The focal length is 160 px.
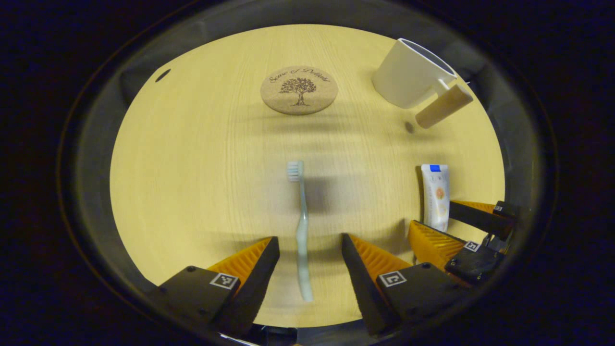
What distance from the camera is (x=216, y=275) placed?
0.209 feet

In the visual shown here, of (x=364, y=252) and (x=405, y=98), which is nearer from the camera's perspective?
(x=364, y=252)

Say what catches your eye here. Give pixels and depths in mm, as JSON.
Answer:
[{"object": "toothbrush", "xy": [302, 230], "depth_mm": 142}, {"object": "desktop", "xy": [191, 168], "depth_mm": 145}]

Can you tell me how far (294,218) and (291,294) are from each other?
0.117 metres

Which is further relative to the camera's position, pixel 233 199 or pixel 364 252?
pixel 233 199

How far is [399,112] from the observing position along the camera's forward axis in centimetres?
16.1

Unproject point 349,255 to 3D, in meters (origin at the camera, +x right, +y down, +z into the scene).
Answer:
(0.036, 0.076, 0.116)

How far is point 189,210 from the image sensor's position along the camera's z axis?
0.462ft

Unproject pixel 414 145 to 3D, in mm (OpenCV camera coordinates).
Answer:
(135, -48, 158)

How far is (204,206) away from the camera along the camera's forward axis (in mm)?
142

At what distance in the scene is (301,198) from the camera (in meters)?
0.146

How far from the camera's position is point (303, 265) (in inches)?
5.45

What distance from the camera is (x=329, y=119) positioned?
0.509 ft

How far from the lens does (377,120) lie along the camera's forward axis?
0.518ft

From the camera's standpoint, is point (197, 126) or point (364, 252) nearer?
point (364, 252)

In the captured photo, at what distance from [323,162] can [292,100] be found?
0.284ft

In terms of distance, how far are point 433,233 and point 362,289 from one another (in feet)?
0.312

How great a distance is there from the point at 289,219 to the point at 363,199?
79mm
